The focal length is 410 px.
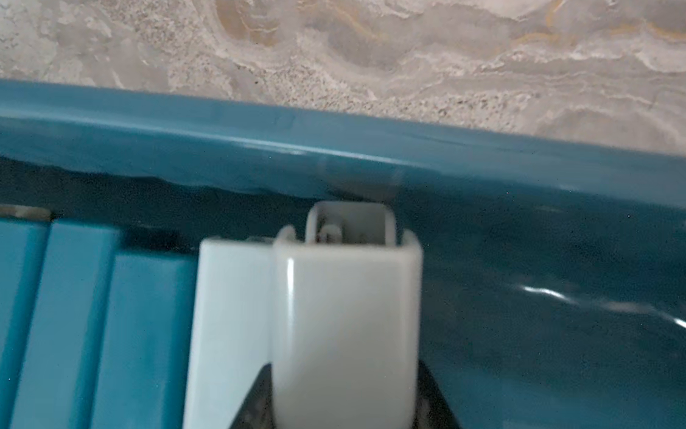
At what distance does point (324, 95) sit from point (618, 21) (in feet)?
0.324

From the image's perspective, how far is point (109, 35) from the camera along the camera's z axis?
6.49 inches

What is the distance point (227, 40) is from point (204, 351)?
0.346 feet

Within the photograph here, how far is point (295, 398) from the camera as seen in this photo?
0.082 metres

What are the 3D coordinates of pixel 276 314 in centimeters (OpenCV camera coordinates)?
(-1.3, 1.7, 8.2)

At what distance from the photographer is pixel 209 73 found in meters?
0.154

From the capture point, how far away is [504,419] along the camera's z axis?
0.418 ft

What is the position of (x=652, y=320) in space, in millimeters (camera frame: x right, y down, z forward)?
(85, 26, 117)

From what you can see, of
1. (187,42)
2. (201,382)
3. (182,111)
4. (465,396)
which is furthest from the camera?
(187,42)

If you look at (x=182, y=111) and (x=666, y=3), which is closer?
(x=182, y=111)

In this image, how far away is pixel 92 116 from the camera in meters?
0.081

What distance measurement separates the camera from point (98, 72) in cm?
16.5

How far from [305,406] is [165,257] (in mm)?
61

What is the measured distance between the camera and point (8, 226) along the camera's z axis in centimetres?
12.5

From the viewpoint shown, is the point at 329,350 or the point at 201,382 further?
the point at 201,382

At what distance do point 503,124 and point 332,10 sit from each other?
7.2cm

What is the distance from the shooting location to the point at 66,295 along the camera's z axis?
0.124 meters
